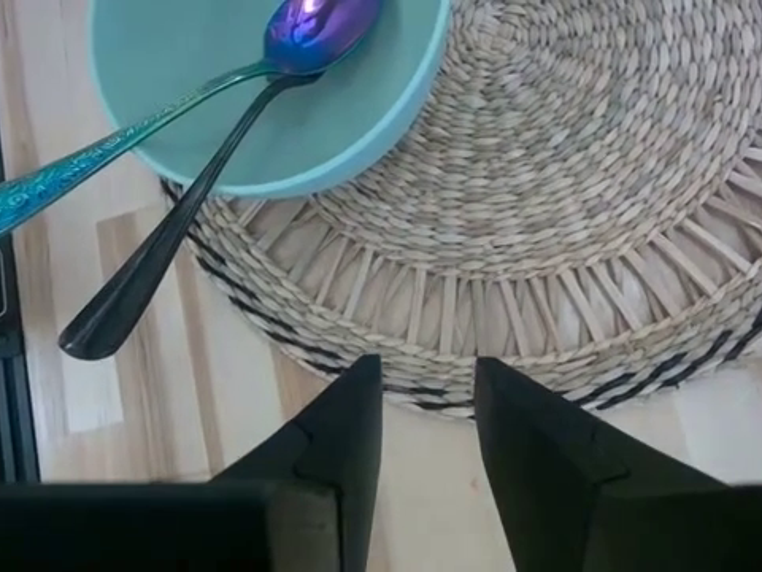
> Determine if the teal handle at [61, 172] sits right or left of the purple-bowled spoon at [324, 24] in the picture.
left
> To reach the purple-bowled spoon at [324, 24], does the dark utensil at [173, 231] need to go left or right, judging by the image?
right
> vertically in the picture, does the purple-bowled spoon at [324, 24] go down or up to reach the teal handle at [61, 172]?
down
> To get to the dark utensil at [173, 231], what vertical direction in the photo does the purple-bowled spoon at [324, 24] need to move in?
down
> Moving 40 millimetres along the pointing direction, do the gripper's fingertips overshoot the teal handle at [61, 172]? Yes or no?
no
